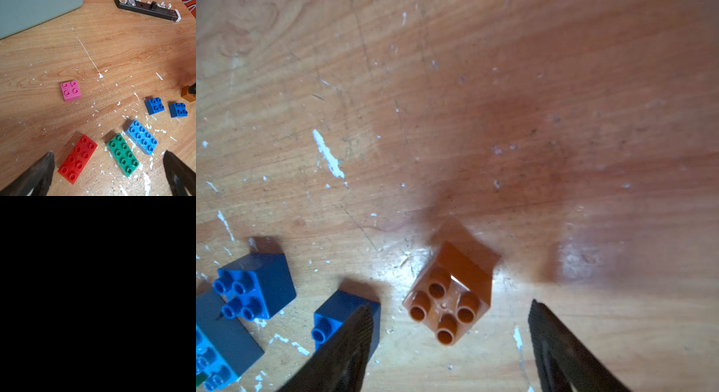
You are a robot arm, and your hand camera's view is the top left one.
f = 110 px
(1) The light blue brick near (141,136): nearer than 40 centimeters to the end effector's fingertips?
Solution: Yes
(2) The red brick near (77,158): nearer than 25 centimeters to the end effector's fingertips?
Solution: Yes
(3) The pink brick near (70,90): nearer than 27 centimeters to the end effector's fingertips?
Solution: Yes
